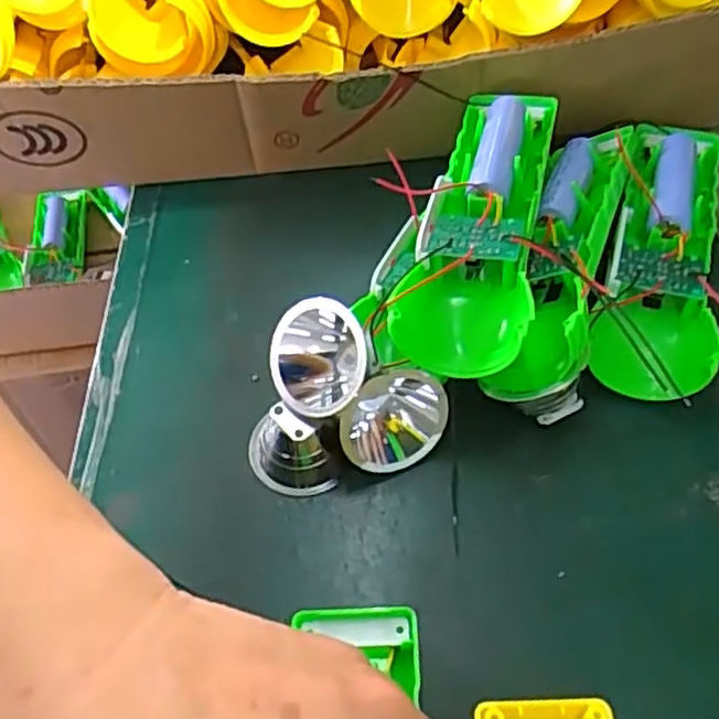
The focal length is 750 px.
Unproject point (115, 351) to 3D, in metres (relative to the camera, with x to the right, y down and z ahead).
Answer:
(-0.112, -0.004, 0.344)

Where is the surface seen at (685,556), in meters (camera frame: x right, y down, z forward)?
(0.119, 0.072, 0.274)

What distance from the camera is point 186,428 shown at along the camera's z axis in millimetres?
321

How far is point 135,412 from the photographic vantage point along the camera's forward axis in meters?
0.325

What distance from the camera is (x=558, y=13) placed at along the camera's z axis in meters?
0.356

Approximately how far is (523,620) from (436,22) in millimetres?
296

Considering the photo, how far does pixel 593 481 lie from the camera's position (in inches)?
11.50

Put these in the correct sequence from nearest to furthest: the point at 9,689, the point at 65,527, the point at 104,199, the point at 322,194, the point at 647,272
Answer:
1. the point at 9,689
2. the point at 65,527
3. the point at 647,272
4. the point at 322,194
5. the point at 104,199

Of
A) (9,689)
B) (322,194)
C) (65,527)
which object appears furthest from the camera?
(322,194)

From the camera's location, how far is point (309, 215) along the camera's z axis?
0.393 meters

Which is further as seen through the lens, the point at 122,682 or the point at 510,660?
the point at 510,660

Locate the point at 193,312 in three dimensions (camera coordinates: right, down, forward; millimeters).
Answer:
(-80, -22, 358)

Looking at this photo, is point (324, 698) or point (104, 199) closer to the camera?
point (324, 698)

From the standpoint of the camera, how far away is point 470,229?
297 millimetres

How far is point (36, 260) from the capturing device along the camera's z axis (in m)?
0.623

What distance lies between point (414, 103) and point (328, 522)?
8.32 inches

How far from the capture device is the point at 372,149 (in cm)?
39.8

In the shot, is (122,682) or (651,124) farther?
(651,124)

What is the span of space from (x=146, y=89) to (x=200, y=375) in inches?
5.43

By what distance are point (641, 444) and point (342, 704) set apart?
186mm

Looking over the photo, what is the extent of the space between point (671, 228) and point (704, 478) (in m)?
0.111

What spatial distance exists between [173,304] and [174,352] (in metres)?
0.029

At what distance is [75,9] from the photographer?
37.5cm
